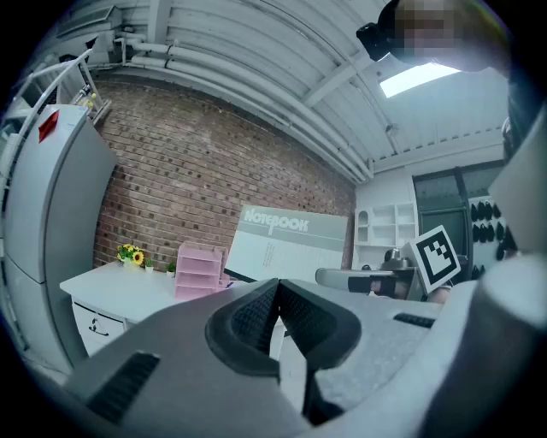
Order the point at (194, 210) and the point at (314, 220) by distance to the camera: which is closest?
the point at (314, 220)

Order the point at (362, 198) and the point at (317, 179) by distance to the camera: which is closest?
the point at (317, 179)

Order the point at (351, 202) and the point at (210, 140) by distance to the camera: which is closest?
the point at (210, 140)

depth from camera for the point at (229, 245)
Report lengths in cm.
105.4 centimetres

What is the Euclidean distance between the point at (210, 140) and the point at (317, 179)? Report lengths in cm.
140.9 centimetres

What is the true 3D distance from the point at (351, 202) to the point at (229, 245)? Report lengths in cm.
228.9 centimetres

